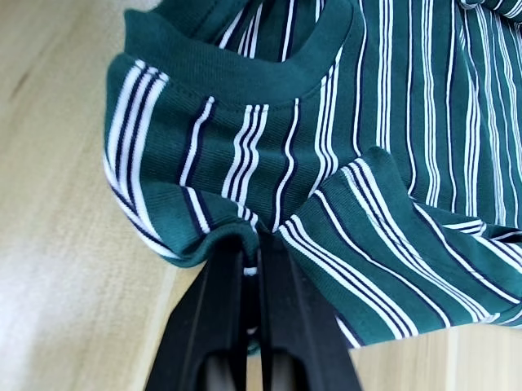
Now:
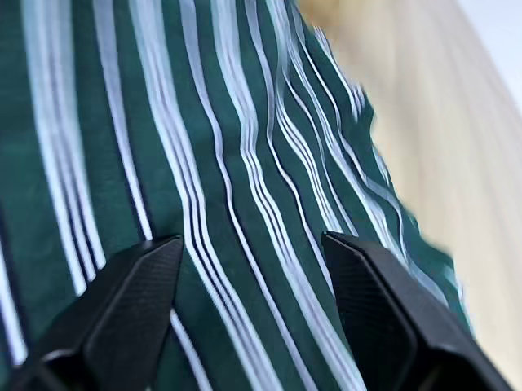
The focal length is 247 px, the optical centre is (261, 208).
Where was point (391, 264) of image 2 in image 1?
on the gripper
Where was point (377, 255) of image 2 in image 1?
on the gripper
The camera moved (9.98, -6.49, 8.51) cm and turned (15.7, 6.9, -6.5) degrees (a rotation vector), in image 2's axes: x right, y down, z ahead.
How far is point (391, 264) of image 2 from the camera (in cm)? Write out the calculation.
Match in image 1: it moves with the camera, so can't triangulate
Depth ≈ 6.6 cm
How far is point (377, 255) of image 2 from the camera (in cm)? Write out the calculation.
Match in image 1: it moves with the camera, so can't triangulate
Depth ≈ 6.8 cm
